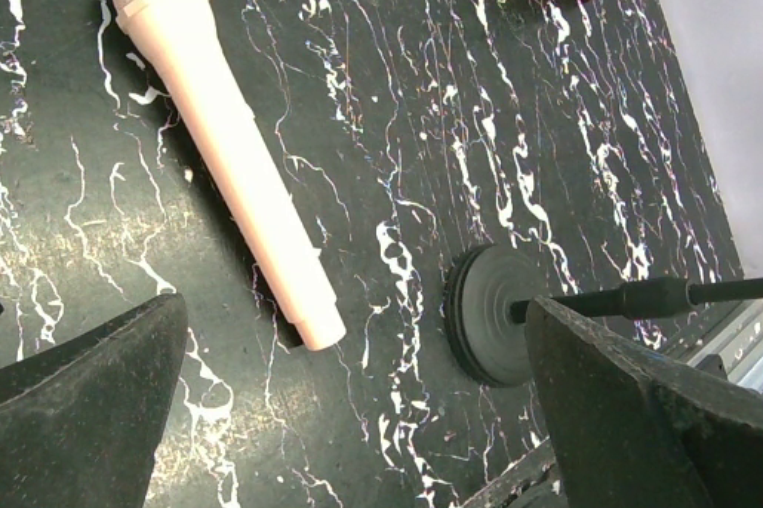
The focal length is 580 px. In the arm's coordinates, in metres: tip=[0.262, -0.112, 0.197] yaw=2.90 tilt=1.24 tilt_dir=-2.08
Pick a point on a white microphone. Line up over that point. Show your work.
White microphone: pixel (160, 0)
Where the gripper would land: (139, 352)
Gap right in the picture ≈ -0.022 m (measured in the arm's xy plane; from this camera angle, the point appears right of the landing spot)
Gap up in the picture ≈ 0.165 m
Picture right, in the arm's axes = (cos(yaw), sin(yaw)) = (cos(2.90), sin(2.90)) = (-0.971, 0.239)
Picture up, in the arm's axes = (-sin(yaw), cos(yaw)) = (-0.239, -0.971)
Move = gap right × picture right + gap up × picture up = -0.022 × (-0.971, 0.239) + 0.165 × (-0.239, -0.971) = (-0.018, -0.165) m
Target = tip + move = (0.262, -0.112) + (-0.018, -0.165) = (0.244, -0.277) m
Distance to move = √((-0.018)² + (-0.165)²) = 0.166 m
Lined up before moving (within 0.02 m)? 0.166 ≥ 0.02, so no
